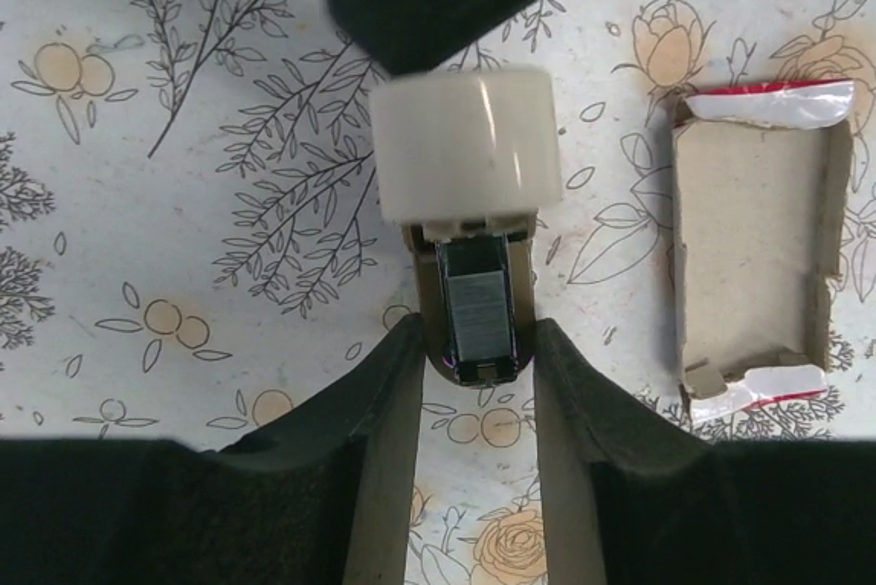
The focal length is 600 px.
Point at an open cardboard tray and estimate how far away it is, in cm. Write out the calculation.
Location: (756, 246)
Opposite edges: (675, 252), (840, 252)
Size in pixels = 840 - 675 = 165 px
Real size ~ 4.2 cm
Distance = focal length * real size / size in pixels = 600 * 4.2 / 165 = 15.3 cm
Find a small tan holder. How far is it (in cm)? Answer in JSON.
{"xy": [475, 278], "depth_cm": 13.1}
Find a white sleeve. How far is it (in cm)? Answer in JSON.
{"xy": [466, 159], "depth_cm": 10.4}
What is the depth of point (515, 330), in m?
0.135
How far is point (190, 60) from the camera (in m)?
0.128
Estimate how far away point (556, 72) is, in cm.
13.3
